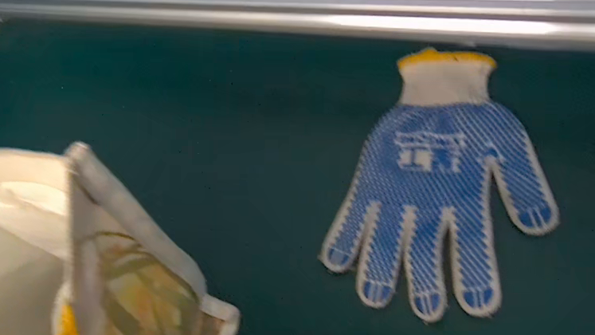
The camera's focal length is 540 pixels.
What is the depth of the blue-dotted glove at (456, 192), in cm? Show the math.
True size ~ 14.3 cm
Edge pixels: (362, 154), (548, 231)
Size in the image = sqrt((548 - 362)**2 + (231 - 154)**2) = 201 px
Distance = focal length * true size / size in the image = 540 * 14.3 / 201 = 38.4 cm
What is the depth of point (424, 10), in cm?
42.2
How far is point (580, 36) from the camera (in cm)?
38.3
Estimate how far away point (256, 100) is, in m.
0.509
